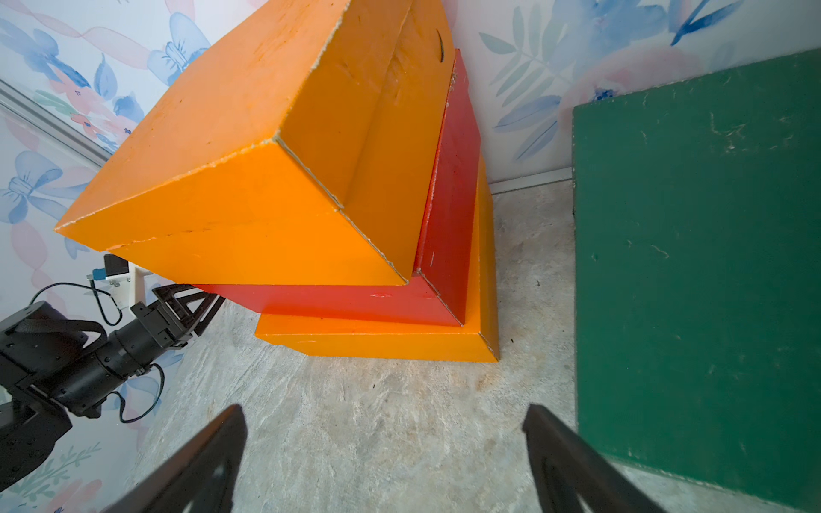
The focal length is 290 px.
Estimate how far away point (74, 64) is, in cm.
48.3
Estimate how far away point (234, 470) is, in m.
0.088
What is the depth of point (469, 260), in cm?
31.7
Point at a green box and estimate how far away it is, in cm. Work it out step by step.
Pixel: (693, 266)
Edge pixels: (696, 78), (696, 479)
Size in pixels = 479 - 78 = 401 px
Physical size ≈ 32.9 cm
Distance = focal length * physical size / size in pixels = 290 * 32.9 / 401 = 23.8 cm
